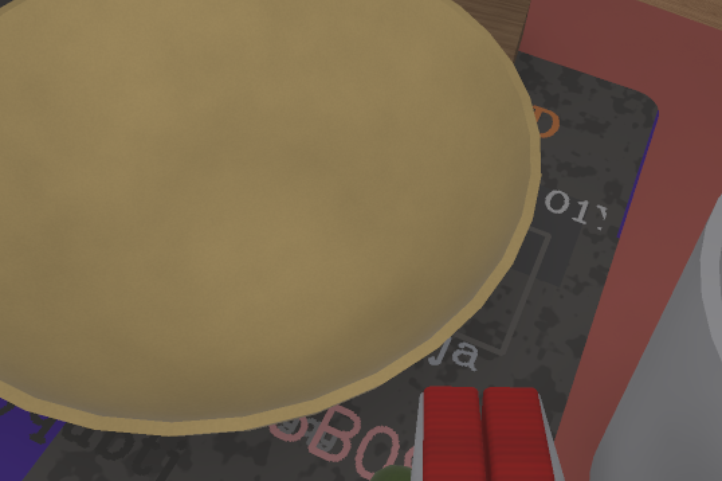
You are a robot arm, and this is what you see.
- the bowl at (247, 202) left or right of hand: left
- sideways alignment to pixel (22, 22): 5.4 inches to the left
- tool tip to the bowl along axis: 4.9 inches
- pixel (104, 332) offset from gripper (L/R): 4.0 inches to the left
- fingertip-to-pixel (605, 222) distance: 5.8 inches
